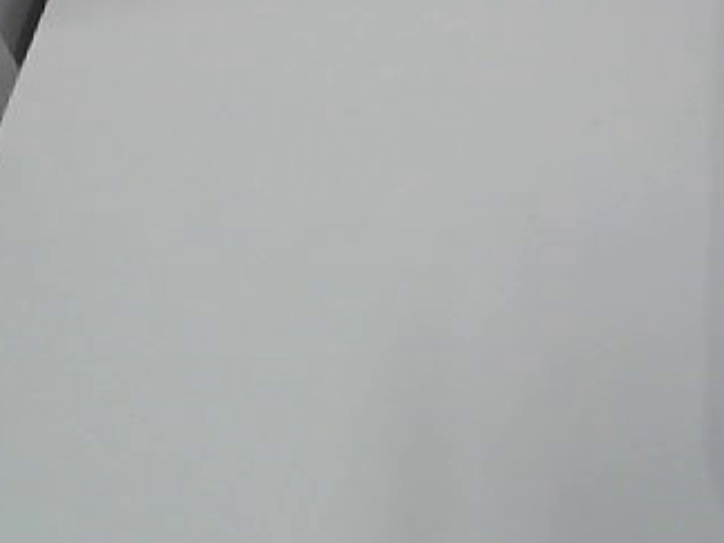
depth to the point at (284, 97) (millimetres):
527
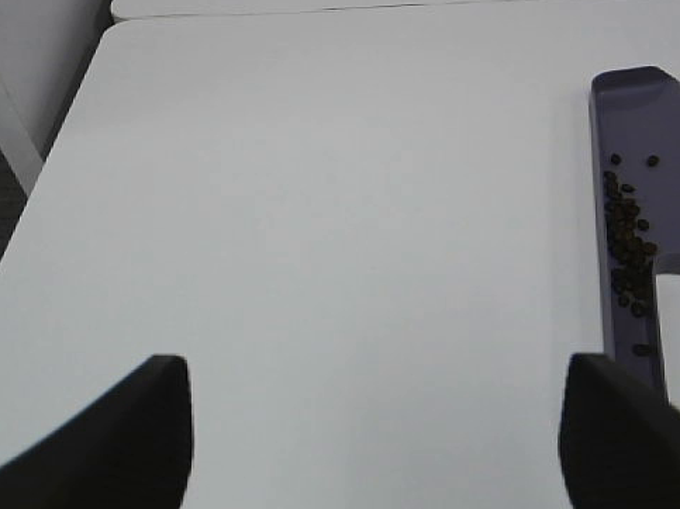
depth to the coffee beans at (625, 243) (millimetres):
460
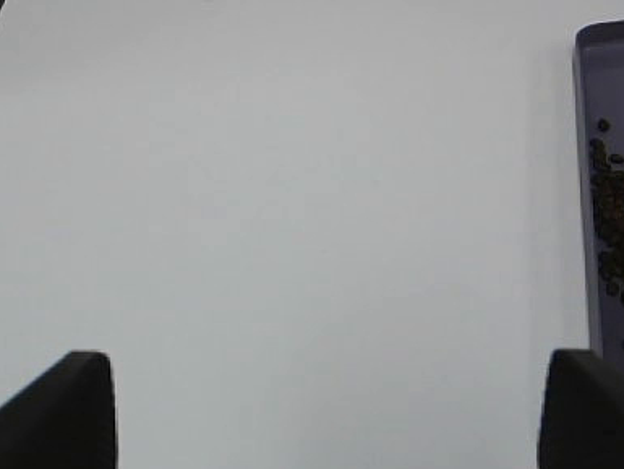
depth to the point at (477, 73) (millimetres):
556
